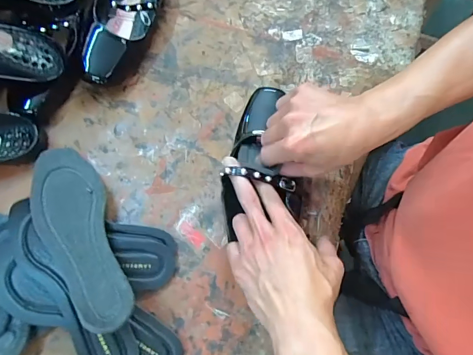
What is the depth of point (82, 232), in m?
0.359
